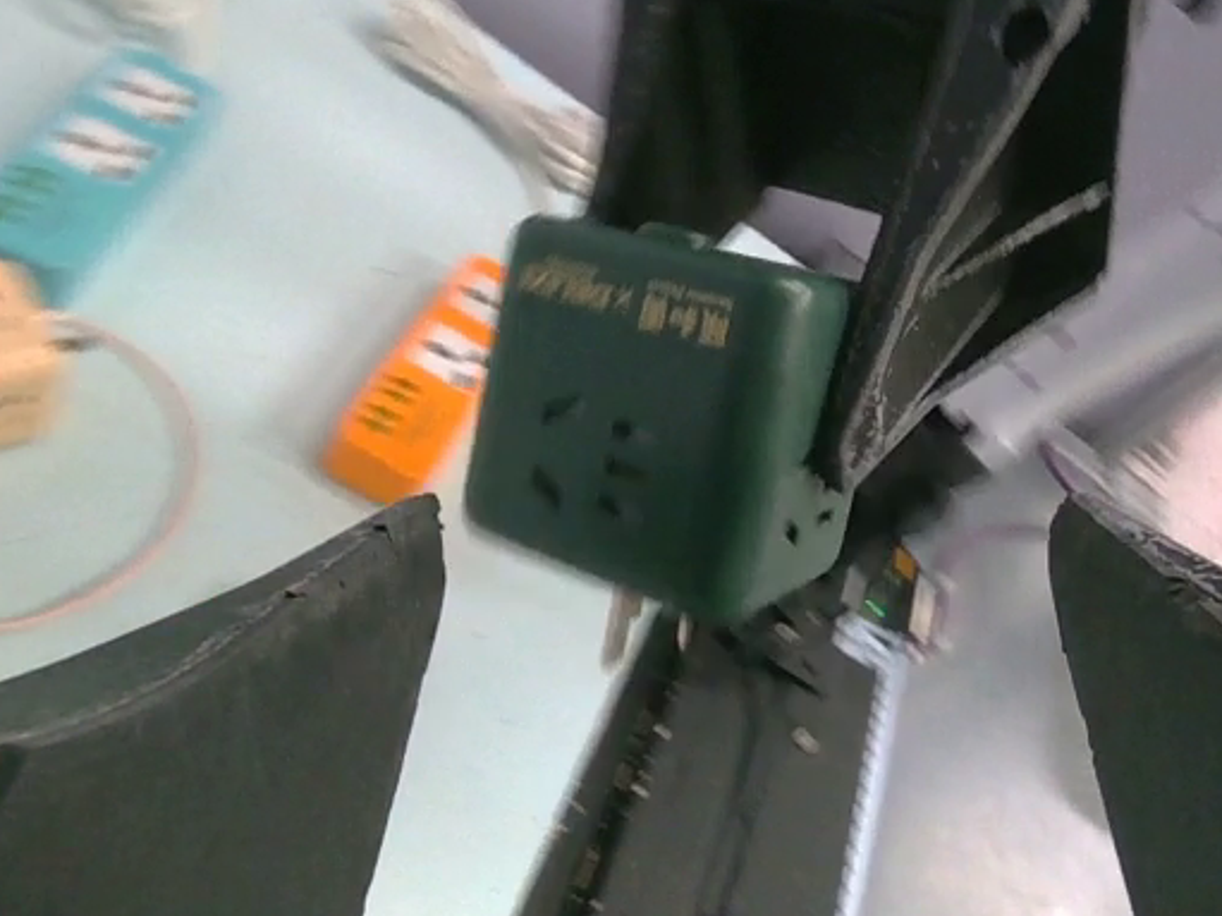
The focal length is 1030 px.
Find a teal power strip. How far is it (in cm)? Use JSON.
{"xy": [49, 218], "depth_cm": 45.0}
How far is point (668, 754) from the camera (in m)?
0.50
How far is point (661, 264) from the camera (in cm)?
16.5
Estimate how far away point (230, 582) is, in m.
0.43
